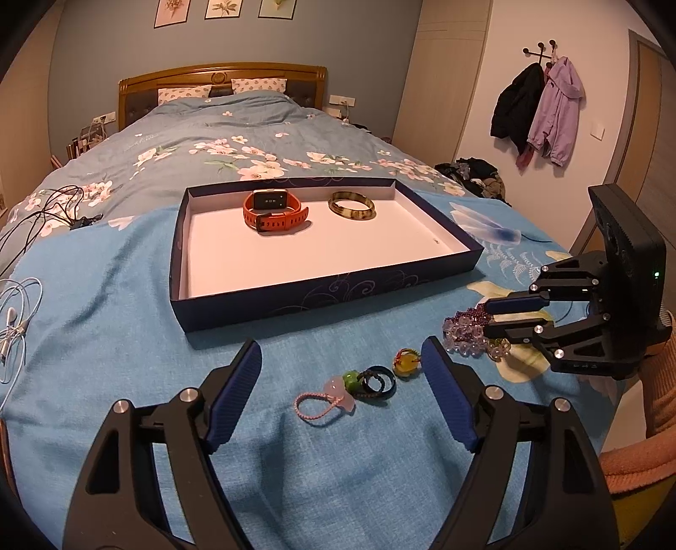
* **nearer the camera, the point at x=155, y=369 or the point at x=438, y=198:** the point at x=155, y=369
* **depth of the point at x=167, y=179:** 432 millimeters
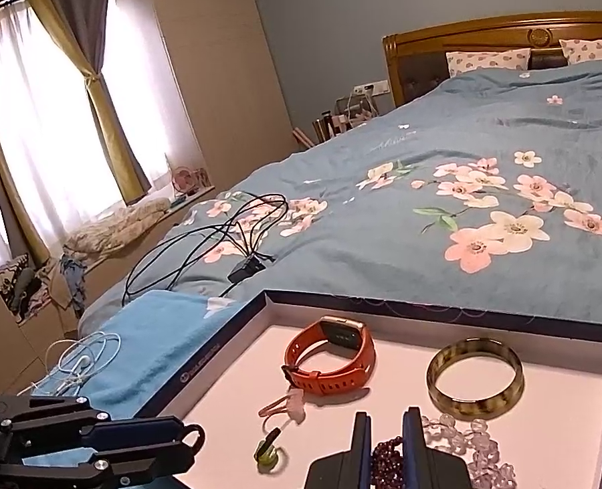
* **nearer the camera, the point at x=138, y=368 or the point at x=229, y=130:** the point at x=138, y=368
* **depth of the point at x=241, y=48:** 2665 millimeters
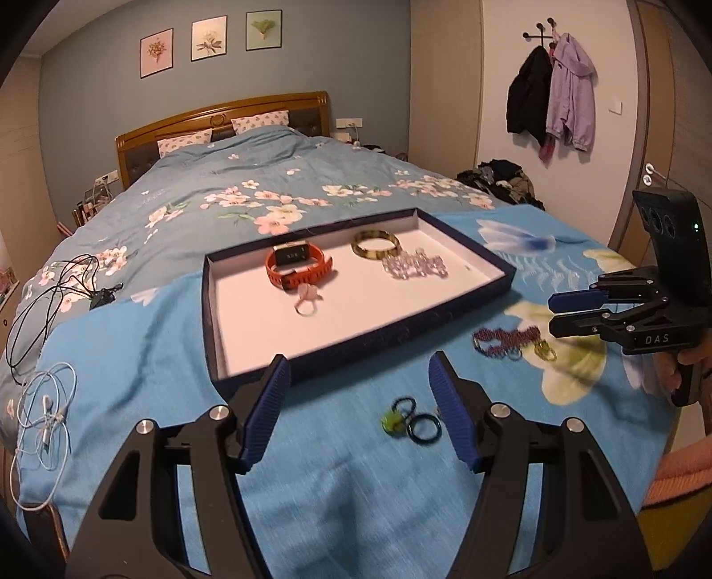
* **nearer the camera, the point at x=404, y=339 or the point at x=346, y=116:** the point at x=404, y=339
* **depth of the point at x=385, y=282:** 289 millimeters
